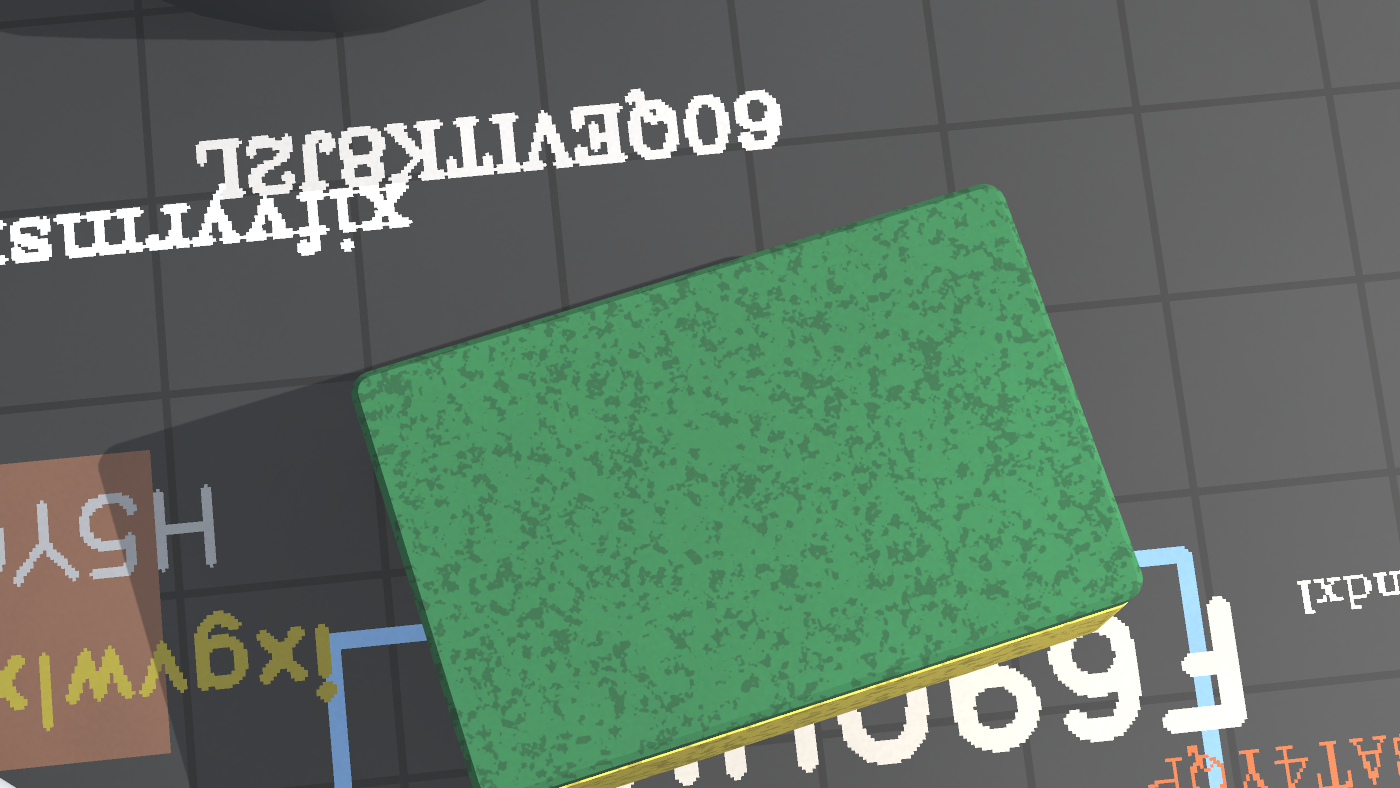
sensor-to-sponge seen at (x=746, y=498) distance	16 inches
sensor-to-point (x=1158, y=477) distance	18 inches
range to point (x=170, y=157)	18 inches
